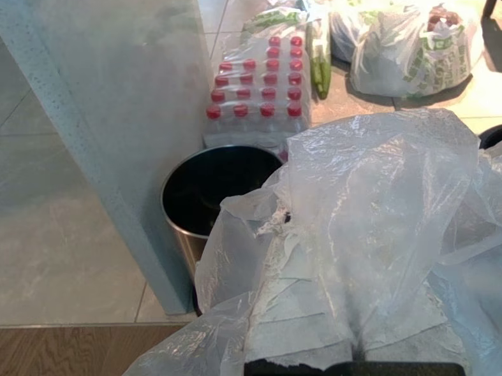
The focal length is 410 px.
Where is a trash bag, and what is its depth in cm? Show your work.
Position in the image: (418, 53)
Edges: (354, 52), (481, 49)
Apparent size = √((481 - 354)² + (52 - 49)²) = 127 px
True size ≈ 38.1 cm
Depth = focal length × true size / apparent size = 410 × 38.1 / 127 = 123.0 cm
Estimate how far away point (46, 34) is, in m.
0.407
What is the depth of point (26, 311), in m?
0.833
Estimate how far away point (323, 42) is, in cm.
132.5
